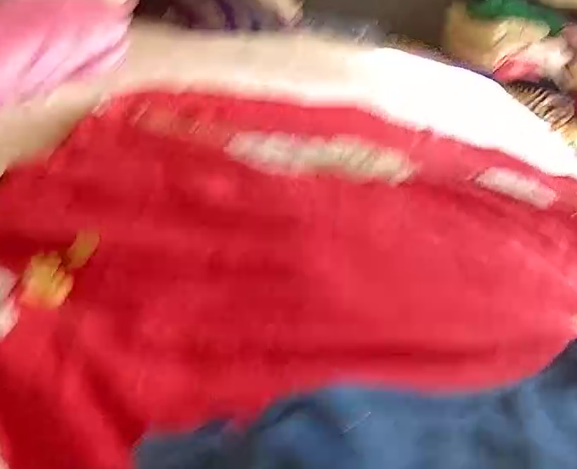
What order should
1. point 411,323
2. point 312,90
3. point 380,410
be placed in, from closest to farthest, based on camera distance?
point 380,410 < point 411,323 < point 312,90

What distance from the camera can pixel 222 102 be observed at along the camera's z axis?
0.677m

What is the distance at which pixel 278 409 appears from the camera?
0.182m

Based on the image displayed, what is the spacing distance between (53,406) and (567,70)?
6.411ft

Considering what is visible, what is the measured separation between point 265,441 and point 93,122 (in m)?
0.455

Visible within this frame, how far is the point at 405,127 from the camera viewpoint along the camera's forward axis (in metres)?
0.752

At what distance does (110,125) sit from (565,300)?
46.9cm

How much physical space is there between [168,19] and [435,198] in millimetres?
1244

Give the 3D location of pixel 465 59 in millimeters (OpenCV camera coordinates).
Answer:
(679, -701, 1876)

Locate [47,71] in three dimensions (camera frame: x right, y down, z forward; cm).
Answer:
(-35.2, -26.4, 71.0)

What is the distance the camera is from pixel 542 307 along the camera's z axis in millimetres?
384

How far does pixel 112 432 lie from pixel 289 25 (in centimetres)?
171.9

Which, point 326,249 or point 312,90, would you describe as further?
point 312,90

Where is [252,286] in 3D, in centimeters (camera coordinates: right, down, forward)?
(-2.2, 3.3, 32.5)

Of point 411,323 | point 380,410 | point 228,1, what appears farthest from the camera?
point 228,1

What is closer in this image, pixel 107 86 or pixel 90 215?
pixel 90 215

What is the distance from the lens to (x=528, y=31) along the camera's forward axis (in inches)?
65.10

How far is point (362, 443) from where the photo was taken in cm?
17.4

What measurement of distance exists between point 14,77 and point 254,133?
360 mm

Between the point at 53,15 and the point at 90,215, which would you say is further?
the point at 53,15

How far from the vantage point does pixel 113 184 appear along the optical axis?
0.375 meters

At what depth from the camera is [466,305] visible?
0.359m

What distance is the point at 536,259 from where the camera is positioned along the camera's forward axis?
1.504 feet
